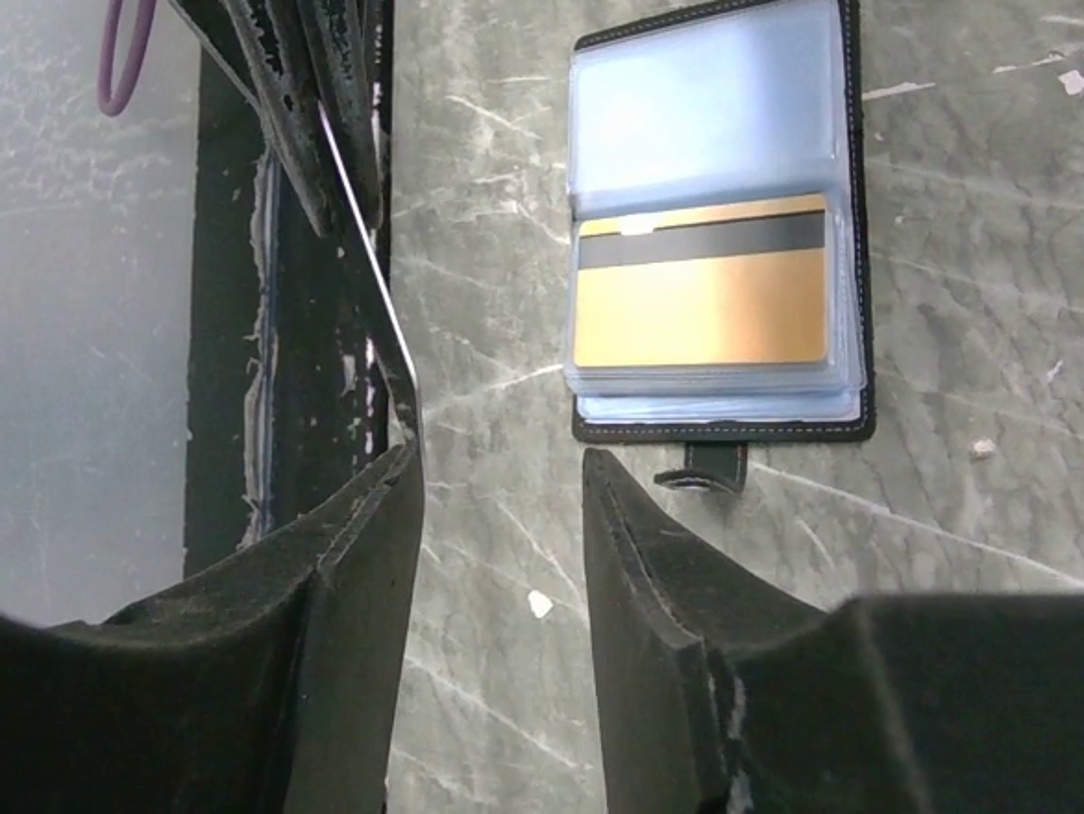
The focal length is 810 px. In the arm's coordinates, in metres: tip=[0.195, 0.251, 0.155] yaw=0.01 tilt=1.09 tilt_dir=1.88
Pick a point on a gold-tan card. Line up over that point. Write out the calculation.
Gold-tan card: at (702, 278)
Where the gripper would land: (714, 472)
Offset right in the image ≈ 0.001 m
Offset up in the image ≈ 0.064 m
Image right, in the arm's axes = (cos(yaw), sin(yaw)) = (cos(0.01), sin(0.01)) = (1.000, 0.010)
Image up, in the arm's axes = (-sin(yaw), cos(yaw)) = (-0.010, 1.000)
Move = offset right × image right + offset up × image up = 0.001 × (1.000, 0.010) + 0.064 × (-0.010, 1.000) = (0.000, 0.064) m
New position = tip + move = (0.195, 0.251) + (0.000, 0.064) = (0.195, 0.315) m
Distance to move = √(0.000² + 0.064²) = 0.064 m
Lined up already (within 0.02 m)? 0.064 ≥ 0.02, so no
